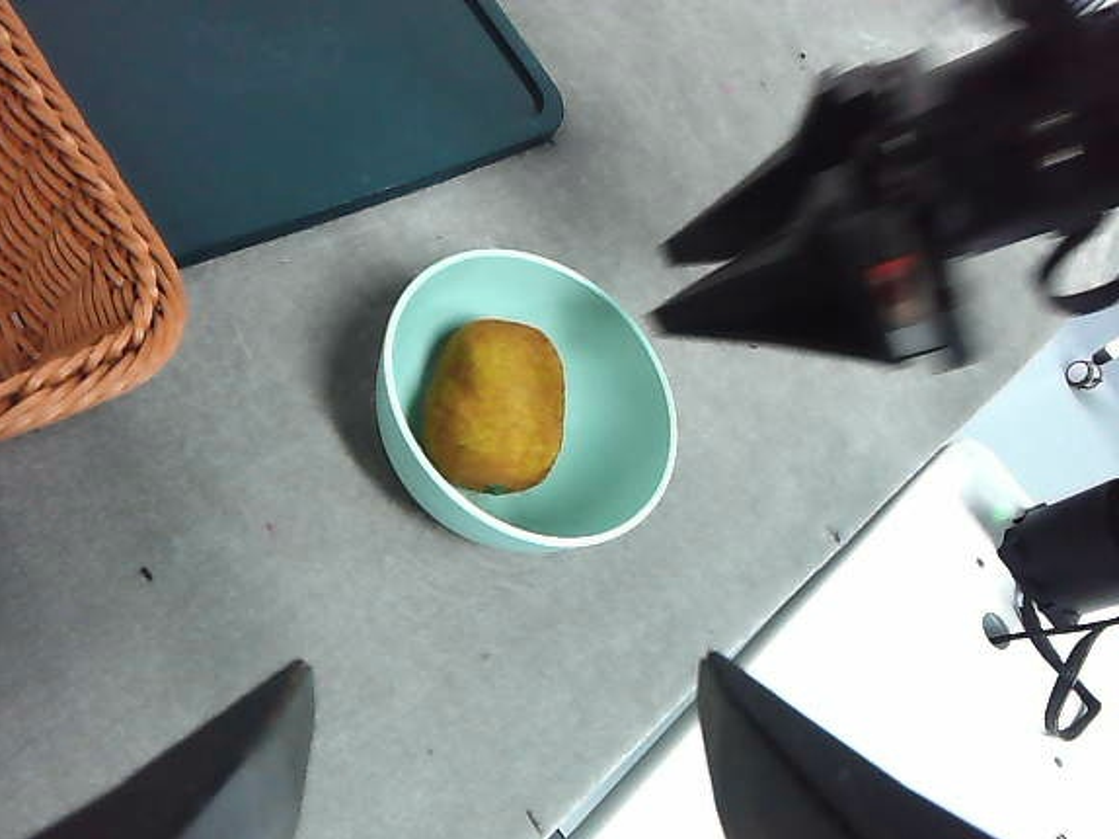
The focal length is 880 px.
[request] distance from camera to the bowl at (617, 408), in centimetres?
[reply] 37.2 cm
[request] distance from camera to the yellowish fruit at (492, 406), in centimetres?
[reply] 32.7 cm
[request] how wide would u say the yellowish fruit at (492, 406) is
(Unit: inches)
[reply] 2.2 in
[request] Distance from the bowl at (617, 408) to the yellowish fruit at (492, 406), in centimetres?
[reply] 6.9 cm
